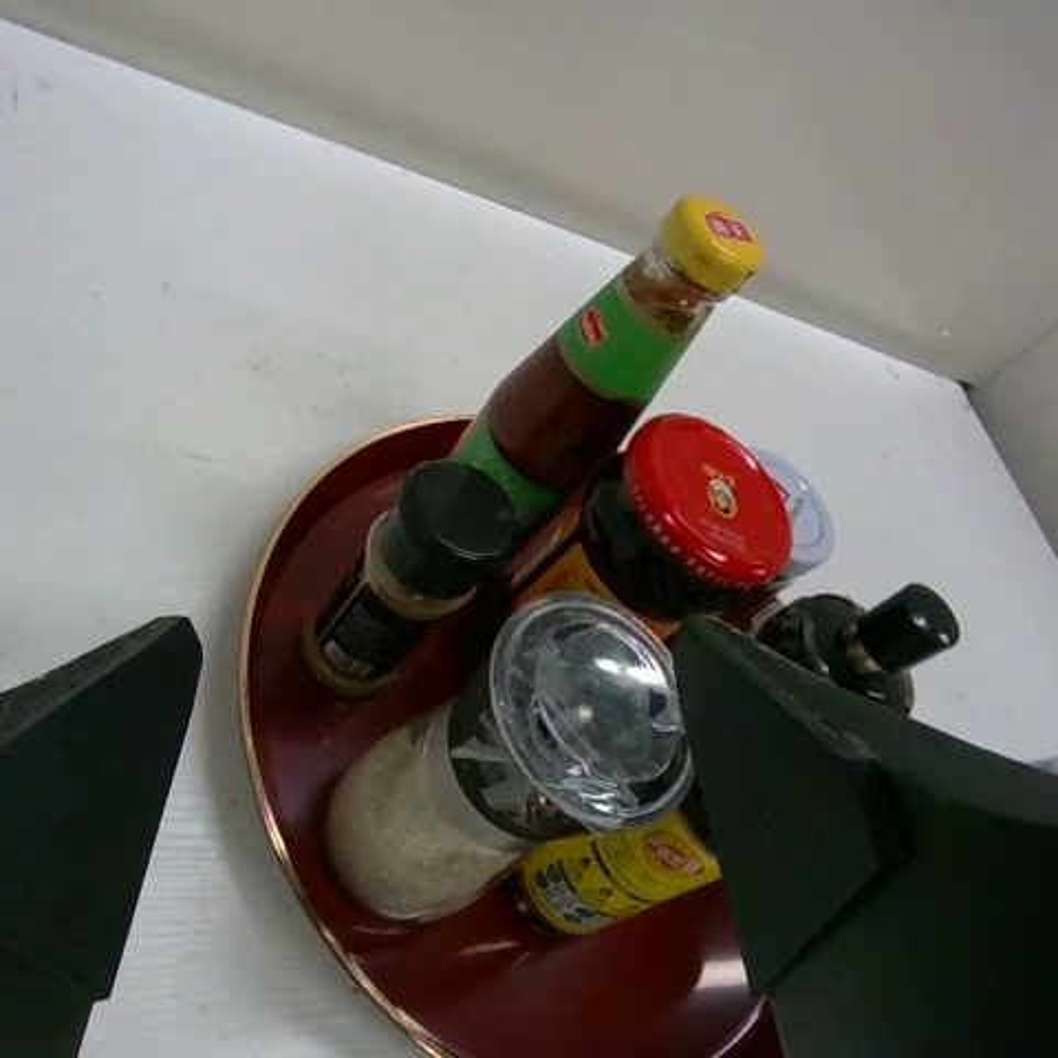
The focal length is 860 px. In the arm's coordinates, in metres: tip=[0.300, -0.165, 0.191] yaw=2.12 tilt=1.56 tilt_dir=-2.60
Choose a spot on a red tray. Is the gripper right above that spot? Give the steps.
Red tray: at (472, 981)
Going straight down, the gripper lands at: (183, 902)
Error right in the image ~ 0.103 m
Error up in the image ~ -0.014 m
Image right, in the arm's axes = (cos(yaw), sin(yaw)) = (cos(2.12), sin(2.12)) = (-0.522, 0.853)
Image up, in the arm's axes = (-sin(yaw), cos(yaw)) = (-0.853, -0.522)
Move = error right * image right + error up * image up = 0.103 * (-0.522, 0.853) + (-0.014) * (-0.853, -0.522) = (-0.042, 0.095) m
Target = tip + move = (0.300, -0.165) + (-0.042, 0.095) = (0.258, -0.070) m
Length of the move = sqrt((-0.042)**2 + 0.095**2) = 0.104 m
Lined up (within 0.02 m)? 0.104 >= 0.02, so no
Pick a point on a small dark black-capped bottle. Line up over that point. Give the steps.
Small dark black-capped bottle: at (448, 530)
Going straight down, the gripper lands at: (183, 902)
Error right in the image ~ 0.036 m
Error up in the image ~ 0.085 m
Image right, in the arm's axes = (cos(yaw), sin(yaw)) = (cos(2.12), sin(2.12)) = (-0.522, 0.853)
Image up, in the arm's axes = (-sin(yaw), cos(yaw)) = (-0.853, -0.522)
Move = error right * image right + error up * image up = 0.036 * (-0.522, 0.853) + 0.085 * (-0.853, -0.522) = (-0.091, -0.014) m
Target = tip + move = (0.300, -0.165) + (-0.091, -0.014) = (0.209, -0.179) m
Length of the move = sqrt((-0.091)**2 + (-0.014)**2) = 0.092 m
Lined up before moving (within 0.02 m)? 0.092 >= 0.02, so no
